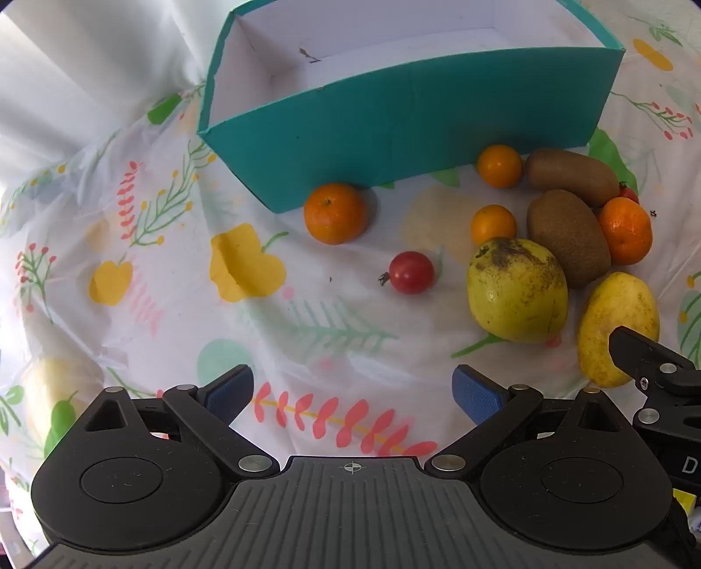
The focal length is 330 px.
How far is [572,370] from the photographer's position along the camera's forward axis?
0.175m

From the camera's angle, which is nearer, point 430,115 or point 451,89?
point 451,89

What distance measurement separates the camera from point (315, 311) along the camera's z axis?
9.12 inches

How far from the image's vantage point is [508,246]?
0.161 meters

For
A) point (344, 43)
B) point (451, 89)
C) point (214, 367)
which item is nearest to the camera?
point (451, 89)

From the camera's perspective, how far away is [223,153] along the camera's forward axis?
0.593 feet

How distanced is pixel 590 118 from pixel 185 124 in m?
0.436

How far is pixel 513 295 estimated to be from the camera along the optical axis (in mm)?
151

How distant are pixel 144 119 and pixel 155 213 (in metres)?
0.180

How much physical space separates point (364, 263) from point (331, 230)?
34 millimetres

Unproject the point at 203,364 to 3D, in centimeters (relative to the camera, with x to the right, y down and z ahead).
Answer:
(-12.1, 6.2, 24.5)

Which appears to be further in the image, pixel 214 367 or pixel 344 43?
pixel 344 43

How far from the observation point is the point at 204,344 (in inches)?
9.81

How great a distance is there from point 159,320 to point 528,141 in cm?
34.9

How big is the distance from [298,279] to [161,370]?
15.5cm

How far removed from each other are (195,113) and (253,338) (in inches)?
12.27

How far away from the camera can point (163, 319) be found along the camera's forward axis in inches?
10.55

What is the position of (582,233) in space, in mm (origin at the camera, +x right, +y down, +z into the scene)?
(142, -34, 161)

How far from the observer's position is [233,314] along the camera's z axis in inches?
9.71

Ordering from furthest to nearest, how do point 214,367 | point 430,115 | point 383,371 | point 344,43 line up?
point 344,43 → point 214,367 → point 383,371 → point 430,115

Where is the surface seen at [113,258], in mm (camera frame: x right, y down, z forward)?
(-276, -35, 308)

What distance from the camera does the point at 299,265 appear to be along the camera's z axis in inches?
9.60

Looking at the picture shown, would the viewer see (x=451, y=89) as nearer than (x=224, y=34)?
Yes
